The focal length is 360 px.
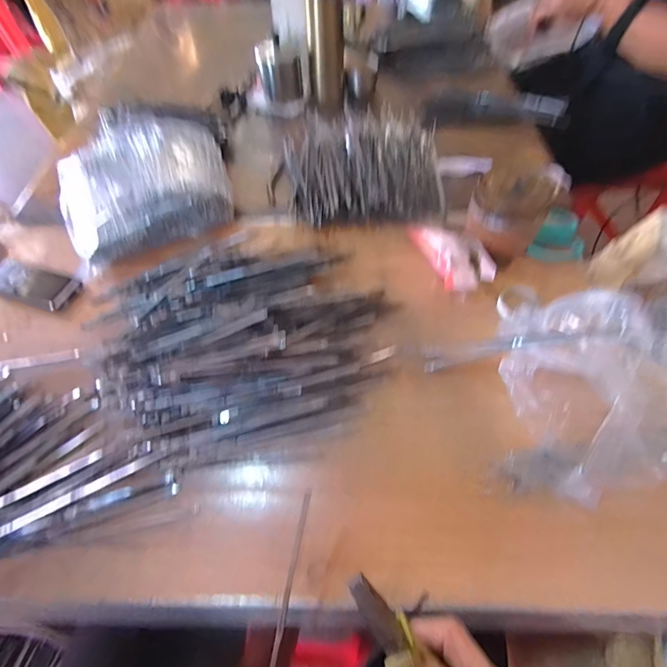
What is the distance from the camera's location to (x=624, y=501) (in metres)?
0.320

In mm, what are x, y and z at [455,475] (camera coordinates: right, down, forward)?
(119, 139, 348)

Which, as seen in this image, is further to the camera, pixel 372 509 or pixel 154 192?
pixel 154 192

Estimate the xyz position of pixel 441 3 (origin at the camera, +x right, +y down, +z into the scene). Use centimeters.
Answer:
(24.1, -73.5, 79.3)

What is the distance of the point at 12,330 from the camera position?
451 millimetres

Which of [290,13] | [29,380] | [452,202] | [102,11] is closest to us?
[29,380]

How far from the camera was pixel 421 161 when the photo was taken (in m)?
0.559

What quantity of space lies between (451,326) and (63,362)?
1.526 ft

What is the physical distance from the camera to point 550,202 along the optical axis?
0.392m

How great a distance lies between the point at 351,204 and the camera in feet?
1.632

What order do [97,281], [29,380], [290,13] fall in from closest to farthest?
[29,380], [97,281], [290,13]

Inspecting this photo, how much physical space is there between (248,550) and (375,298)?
0.987ft

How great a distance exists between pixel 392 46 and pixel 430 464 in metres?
0.838

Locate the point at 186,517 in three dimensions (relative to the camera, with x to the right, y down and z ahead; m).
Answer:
(-0.139, 0.173, 0.337)

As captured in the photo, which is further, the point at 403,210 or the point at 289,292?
the point at 403,210

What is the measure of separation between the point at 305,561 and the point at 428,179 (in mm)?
520

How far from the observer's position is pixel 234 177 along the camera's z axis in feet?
1.958

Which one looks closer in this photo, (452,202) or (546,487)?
(546,487)

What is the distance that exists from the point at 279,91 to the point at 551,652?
987 mm

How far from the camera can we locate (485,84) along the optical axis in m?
0.760

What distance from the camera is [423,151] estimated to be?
0.571m

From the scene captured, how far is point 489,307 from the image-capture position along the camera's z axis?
0.445 metres

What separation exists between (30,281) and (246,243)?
0.913 feet
